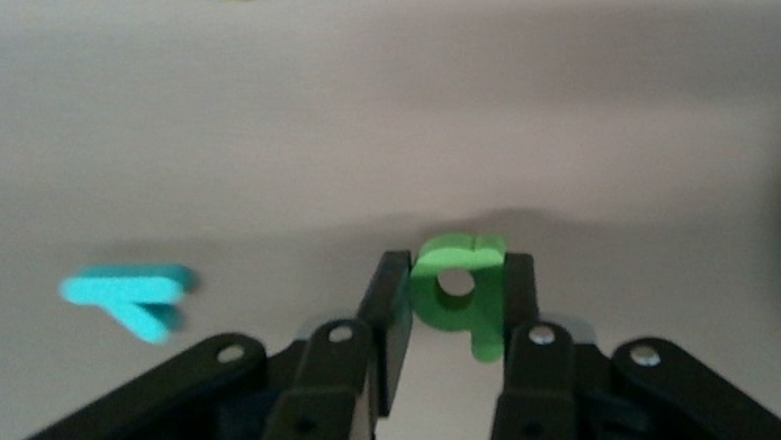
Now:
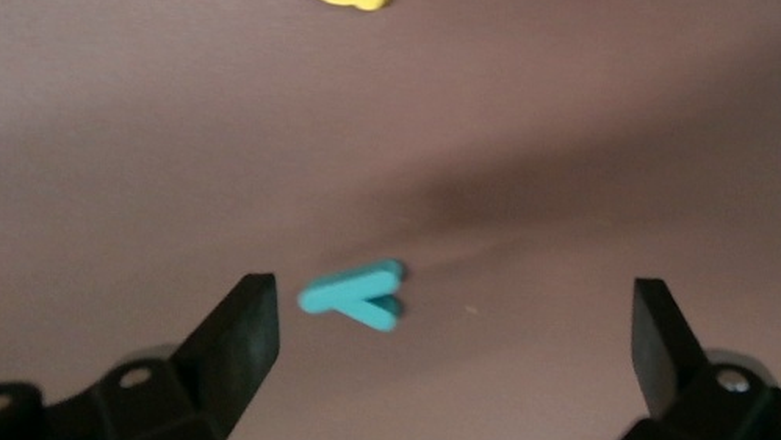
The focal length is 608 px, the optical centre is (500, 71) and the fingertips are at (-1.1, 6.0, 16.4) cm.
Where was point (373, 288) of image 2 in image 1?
[147, 294]
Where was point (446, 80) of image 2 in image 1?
[292, 94]
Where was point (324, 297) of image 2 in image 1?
[90, 289]
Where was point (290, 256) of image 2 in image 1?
[67, 233]
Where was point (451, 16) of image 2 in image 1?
[316, 29]
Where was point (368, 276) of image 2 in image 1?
[147, 279]
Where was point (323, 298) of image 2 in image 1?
[89, 290]
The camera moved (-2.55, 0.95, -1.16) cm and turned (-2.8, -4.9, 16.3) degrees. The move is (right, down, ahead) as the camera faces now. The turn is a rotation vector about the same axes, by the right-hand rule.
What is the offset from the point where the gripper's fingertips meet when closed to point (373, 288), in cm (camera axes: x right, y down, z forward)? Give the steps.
In image 1: (147, 294)
Lens distortion: small
With the camera's turn undone = (147, 294) rotated by (2.8, 4.9, -16.3) degrees = (286, 330)
Disparity in x = 286 - 373 = -87 px
Pixels from centre = 286 - 500 = -214 px
Depth = (focal length · move right - pixels from centre · move ahead) / disparity = (608 · (-2.55) - (-214) · (-1.16)) / (-87) = (-1550.4 - 248.24) / (-87) = -1798.64 / (-87) = 20.7 cm
Right of the camera = (x - centre x) · depth / focal length = (373 - 500) · 20.7 / 608 = -4.3 cm
Down from the camera = (y - centre y) · depth / focal length = (288 - 71) · 20.7 / 608 = 7.4 cm
Offset = (right, down, depth) - fingertips = (-4.3, 7.4, 20.7) - (-1.1, 6.0, 16.4) = (-3.2, 1.4, 4.3) cm
Between the fingers? no
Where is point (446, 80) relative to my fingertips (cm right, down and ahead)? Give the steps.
In image 1: (292, 94)
Lens distortion: small
With the camera's turn undone = (292, 94) rotated by (2.8, 4.9, -16.3) degrees = (359, 113)
Disparity in x = 359 - 446 = -87 px
Pixels from centre = 359 - 500 = -141 px
Depth = (focal length · move right - pixels from centre · move ahead) / disparity = (608 · (-2.55) - (-141) · (-1.16)) / (-87) = (-1550.4 - 163.56) / (-87) = -1713.96 / (-87) = 19.7 cm
Right of the camera = (x - centre x) · depth / focal length = (446 - 500) · 19.7 / 608 = -1.7 cm
Down from the camera = (y - centre y) · depth / focal length = (80 - 71) · 19.7 / 608 = 0.3 cm
Offset = (right, down, depth) - fingertips = (-1.7, 0.3, 19.7) - (-1.1, 6.0, 16.4) = (-0.6, -5.7, 3.3) cm
Between the fingers? no
